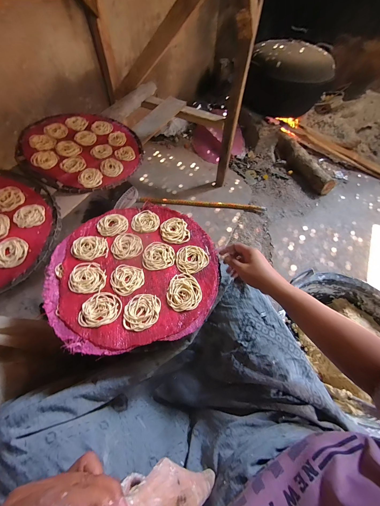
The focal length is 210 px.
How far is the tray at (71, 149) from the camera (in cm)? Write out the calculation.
Edge pixels: (15, 154), (143, 154)
Physical span ≈ 44.0 cm
Span in the image = 143 - 15 = 128 px
Depth = focal length · physical span / span in the image = 210 · 44.0 / 128 = 72.2 cm
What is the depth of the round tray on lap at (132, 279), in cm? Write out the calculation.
Edge pixels: (44, 279), (219, 279)
Physical span ≈ 37.1 cm
Span in the image = 219 - 44 = 175 px
Depth = focal length · physical span / span in the image = 210 · 37.1 / 175 = 44.5 cm
